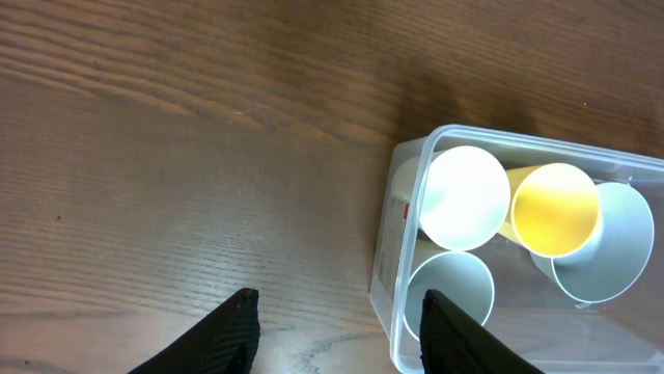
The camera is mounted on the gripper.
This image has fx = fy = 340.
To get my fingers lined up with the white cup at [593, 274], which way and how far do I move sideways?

27.3cm to the right

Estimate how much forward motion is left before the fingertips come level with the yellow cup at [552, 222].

17.4cm

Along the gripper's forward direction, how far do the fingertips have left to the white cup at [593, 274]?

20.5cm

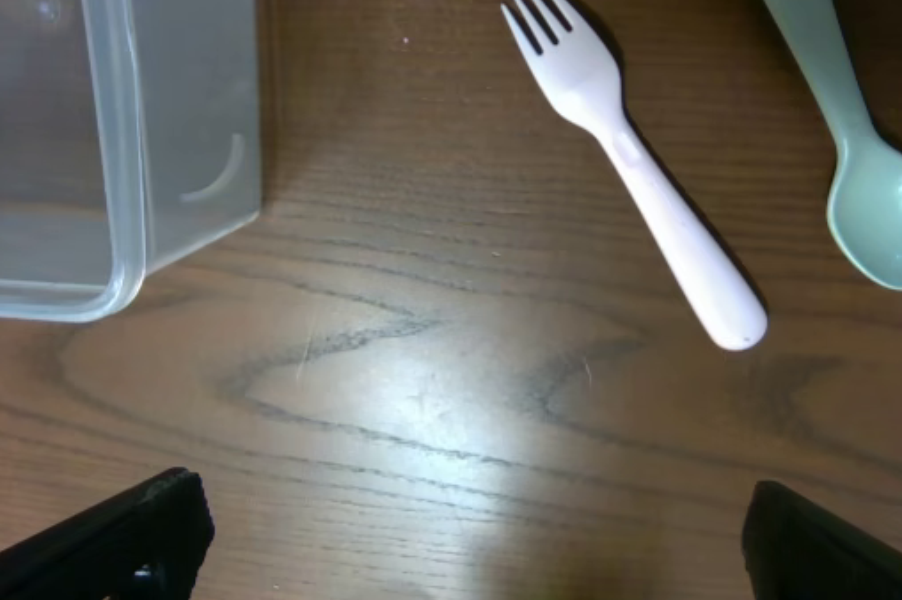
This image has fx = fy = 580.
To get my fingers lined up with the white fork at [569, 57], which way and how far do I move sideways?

3.4cm to the right

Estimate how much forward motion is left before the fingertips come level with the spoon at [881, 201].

12.7cm

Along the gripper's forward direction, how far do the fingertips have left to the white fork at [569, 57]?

14.6cm

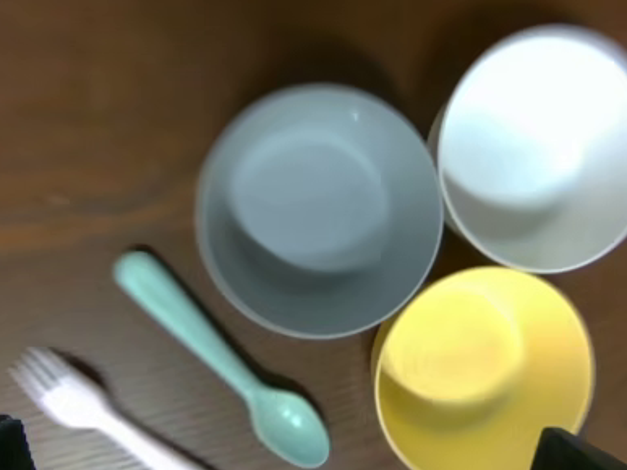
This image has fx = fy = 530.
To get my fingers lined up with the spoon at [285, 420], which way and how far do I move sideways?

0.7cm to the right

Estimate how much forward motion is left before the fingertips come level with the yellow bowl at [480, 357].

19.2cm

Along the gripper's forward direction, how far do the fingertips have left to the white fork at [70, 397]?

15.4cm

